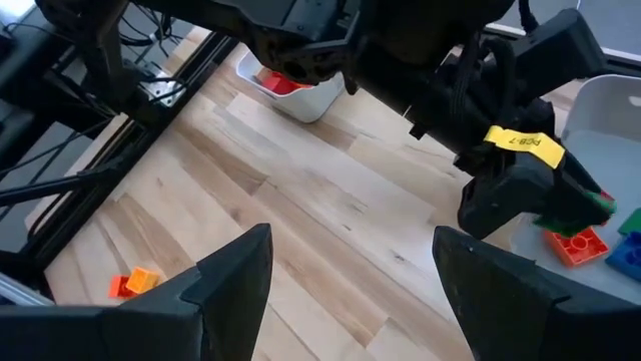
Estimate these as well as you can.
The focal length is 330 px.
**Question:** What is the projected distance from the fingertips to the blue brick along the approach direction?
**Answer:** 14.5 centimeters

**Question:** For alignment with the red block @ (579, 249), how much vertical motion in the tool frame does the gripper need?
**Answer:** Down: 10.7 centimeters

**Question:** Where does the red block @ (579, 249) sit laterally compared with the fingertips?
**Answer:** Right: 22.5 centimeters

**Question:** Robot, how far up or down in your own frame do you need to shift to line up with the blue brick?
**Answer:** Down: 10.7 centimeters

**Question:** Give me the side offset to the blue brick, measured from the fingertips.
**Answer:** Right: 25.2 centimeters

